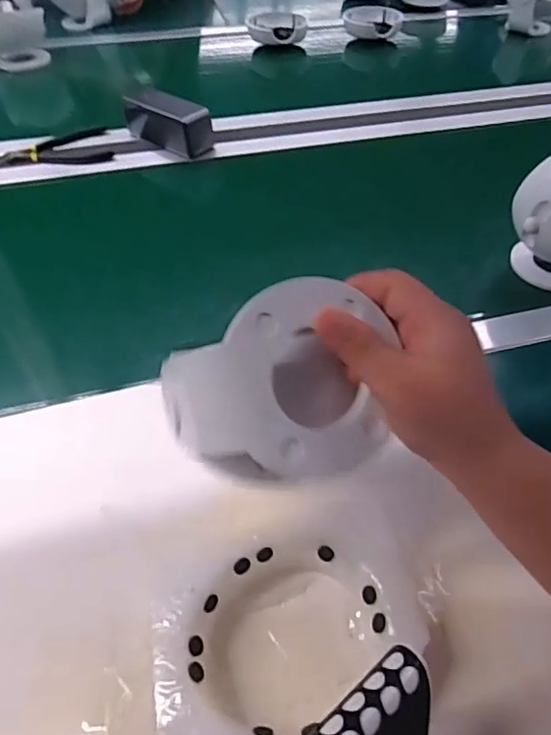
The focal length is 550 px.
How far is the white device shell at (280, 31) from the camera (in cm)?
107.1
